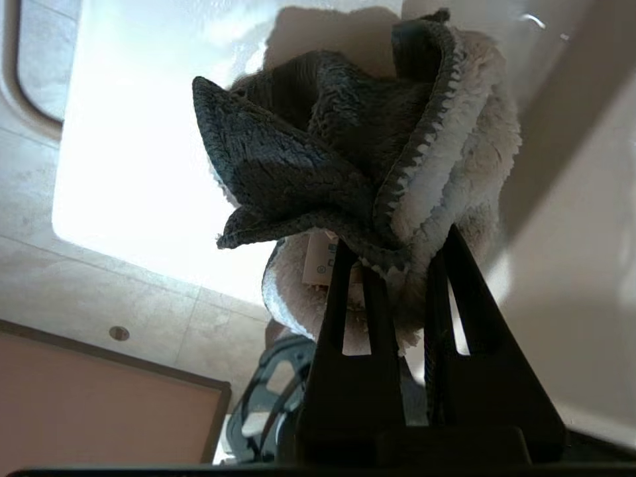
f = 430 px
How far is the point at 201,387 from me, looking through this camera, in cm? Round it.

155 cm.

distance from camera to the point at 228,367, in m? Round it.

1.49 m.

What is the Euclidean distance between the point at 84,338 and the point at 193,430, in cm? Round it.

46 cm.

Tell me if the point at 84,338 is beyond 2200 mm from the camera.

Nope.

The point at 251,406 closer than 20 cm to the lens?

Nope.

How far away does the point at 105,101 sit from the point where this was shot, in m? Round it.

0.25 m.

